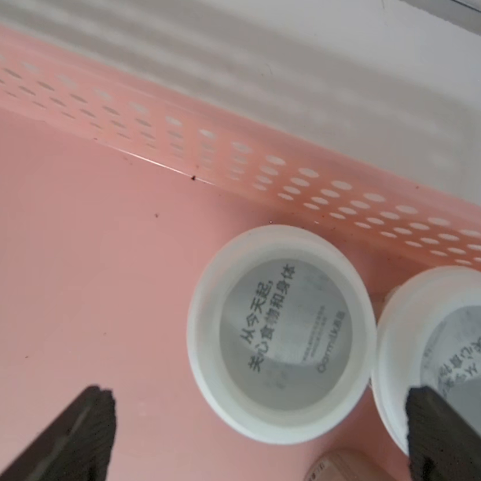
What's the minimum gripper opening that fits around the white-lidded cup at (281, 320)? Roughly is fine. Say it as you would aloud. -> Three inches
